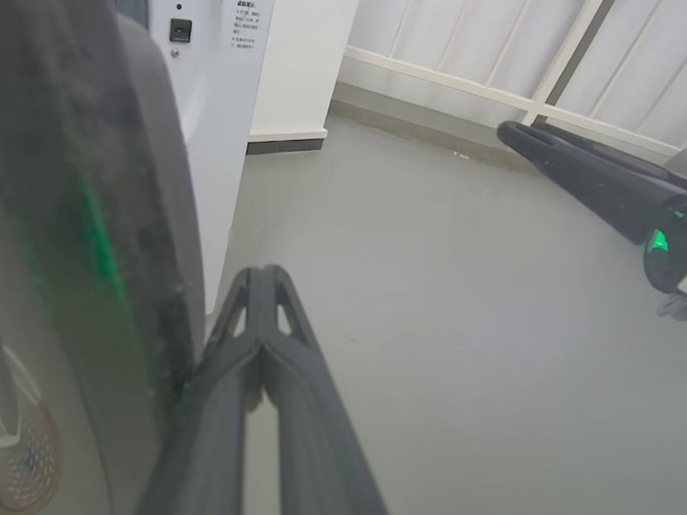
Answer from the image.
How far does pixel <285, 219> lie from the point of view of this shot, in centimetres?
109.1 centimetres
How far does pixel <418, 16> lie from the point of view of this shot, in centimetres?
177.4 centimetres
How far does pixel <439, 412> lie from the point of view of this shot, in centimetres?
77.3 centimetres
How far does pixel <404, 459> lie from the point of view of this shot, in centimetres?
67.9 centimetres
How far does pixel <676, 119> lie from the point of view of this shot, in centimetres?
180.6 centimetres
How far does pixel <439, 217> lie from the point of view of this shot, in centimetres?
133.8 centimetres
